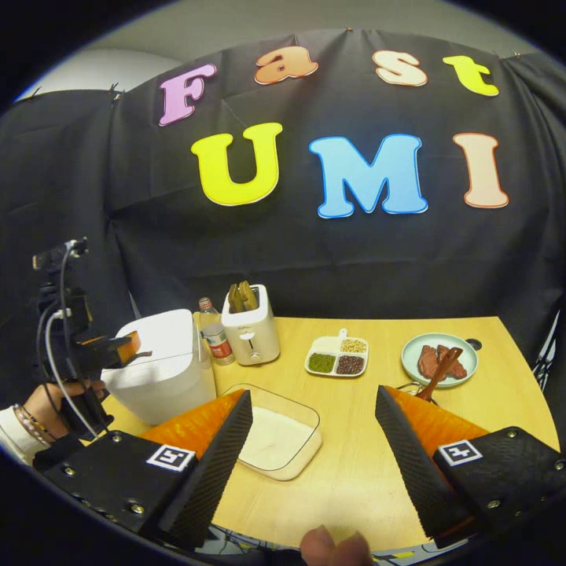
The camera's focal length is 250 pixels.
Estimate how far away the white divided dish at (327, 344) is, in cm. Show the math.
Physical size ~ 15.2 cm
Opposite edges: (310, 349), (367, 356)
Size in pixels = sqrt((367 - 310)**2 + (356 - 349)**2) = 57 px
Distance from the camera = focal length * physical size / size in pixels = 250 * 15.2 / 57 = 66.7 cm
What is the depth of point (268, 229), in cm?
77.3
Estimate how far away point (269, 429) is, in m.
0.43
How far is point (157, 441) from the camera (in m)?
0.08
